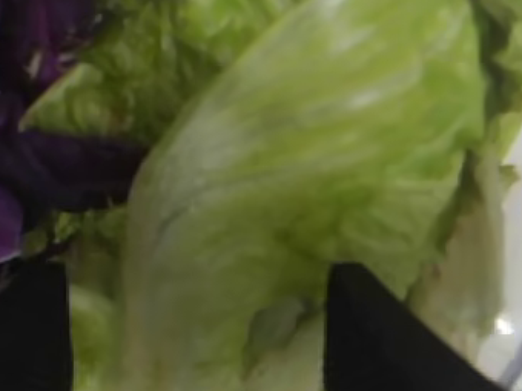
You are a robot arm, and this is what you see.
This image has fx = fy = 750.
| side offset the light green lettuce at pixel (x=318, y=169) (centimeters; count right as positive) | +1.9 |
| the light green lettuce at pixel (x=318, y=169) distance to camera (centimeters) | 12.1 |
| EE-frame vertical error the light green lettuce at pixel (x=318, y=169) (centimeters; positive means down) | -2.2 |
